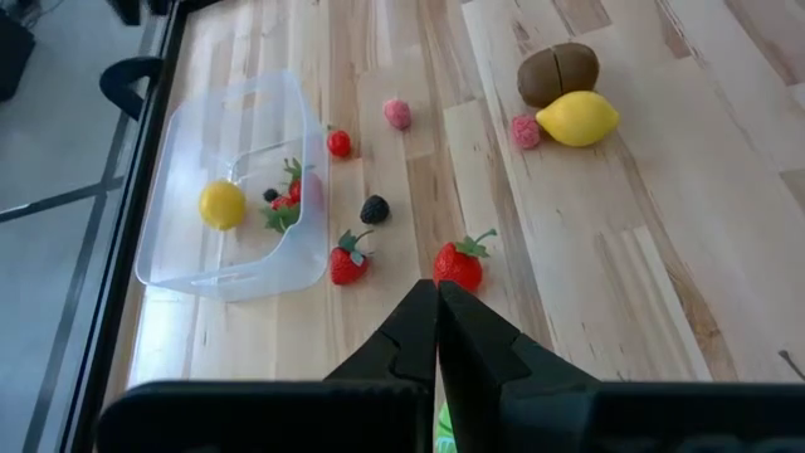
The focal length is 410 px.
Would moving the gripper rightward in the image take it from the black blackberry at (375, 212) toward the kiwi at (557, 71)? Yes.
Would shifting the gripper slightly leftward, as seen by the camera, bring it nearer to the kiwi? No.
